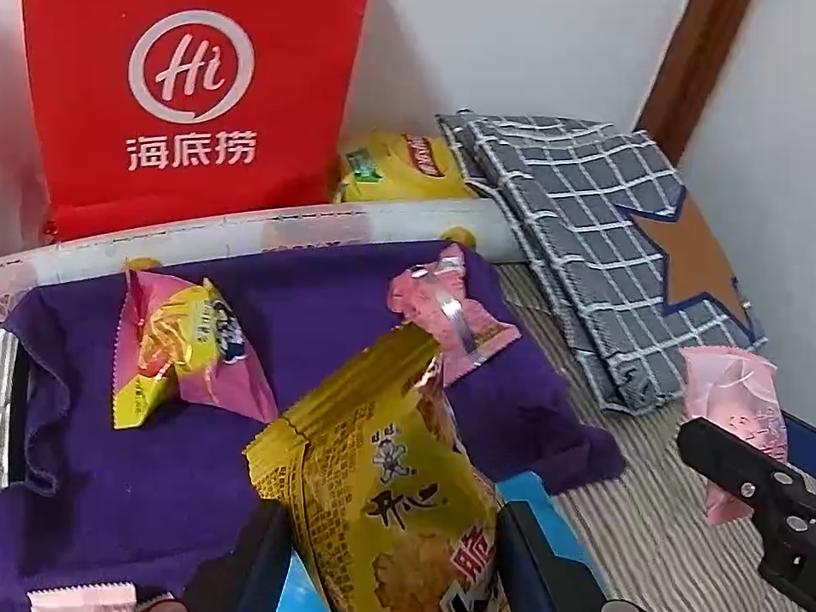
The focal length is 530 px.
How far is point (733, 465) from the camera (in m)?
0.150
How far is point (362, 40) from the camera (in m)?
0.421
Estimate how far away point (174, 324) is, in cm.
27.0
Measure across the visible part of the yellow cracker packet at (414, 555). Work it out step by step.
Actual size ≈ 4.0 cm
Opposite edges: (330, 606), (500, 505)
Apparent size = √((500 - 330)² + (606 - 505)²) = 198 px
